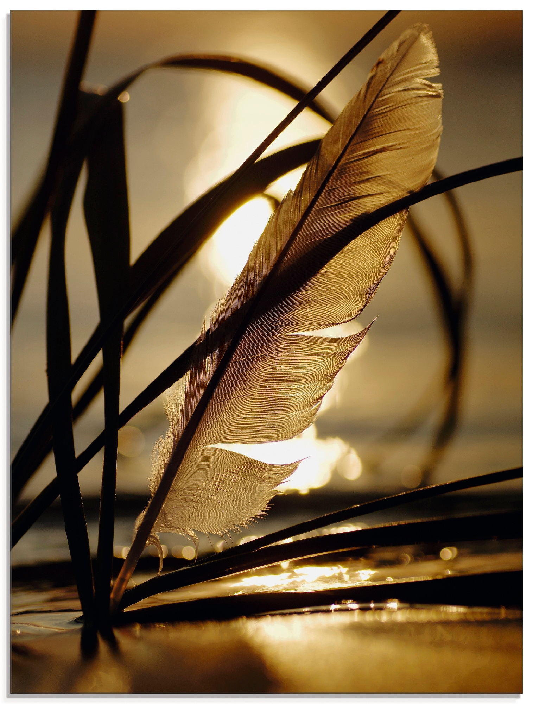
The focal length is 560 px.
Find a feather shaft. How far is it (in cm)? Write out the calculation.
Position in the image: (294, 304)
Endpoints: (116, 599), (429, 33)
Size in the image = sqrt((429 - 116)**2 + (599 - 33)**2) = 647 px
Real size ~ 13.3 cm
Distance from the camera = focal length * real size / size in the image = 560 * 13.3 / 647 = 11.5 cm
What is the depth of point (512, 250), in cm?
13.0
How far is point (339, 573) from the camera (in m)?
0.128
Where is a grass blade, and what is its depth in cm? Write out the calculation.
Position in the image: (108, 294)
Endpoints: (105, 621), (115, 104)
Size in the image = sqrt((115 - 105)**2 + (621 - 104)**2) = 517 px
Real size ~ 11.2 cm
Distance from the camera = focal length * real size / size in the image = 560 * 11.2 / 517 = 12.1 cm
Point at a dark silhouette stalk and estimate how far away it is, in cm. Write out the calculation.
Position in the image: (53, 164)
Endpoints: (11, 322), (91, 10)
Size in the image = sqrt((91 - 11)**2 + (322 - 10)**2) = 322 px
Real size ~ 7.2 cm
Distance from the camera = focal length * real size / size in the image = 560 * 7.2 / 322 = 12.5 cm
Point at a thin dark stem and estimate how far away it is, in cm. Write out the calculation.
Position in the image: (64, 406)
Endpoints: (74, 159), (88, 624)
Size in the image = sqrt((88 - 74)**2 + (624 - 159)**2) = 465 px
Real size ~ 9.7 cm
Distance from the camera = focal length * real size / size in the image = 560 * 9.7 / 465 = 11.7 cm
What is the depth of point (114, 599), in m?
0.117
